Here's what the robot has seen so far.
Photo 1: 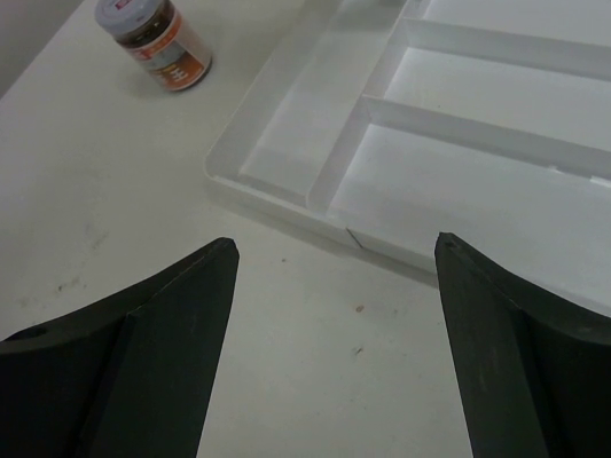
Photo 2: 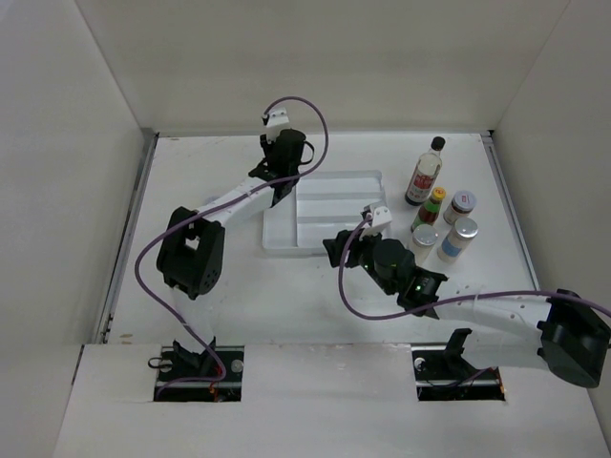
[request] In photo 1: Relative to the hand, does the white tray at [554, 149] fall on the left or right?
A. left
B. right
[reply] B.
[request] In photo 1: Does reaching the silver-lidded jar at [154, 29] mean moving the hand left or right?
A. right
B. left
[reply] B.
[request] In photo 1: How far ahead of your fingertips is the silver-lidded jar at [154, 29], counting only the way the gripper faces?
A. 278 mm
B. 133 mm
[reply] A.
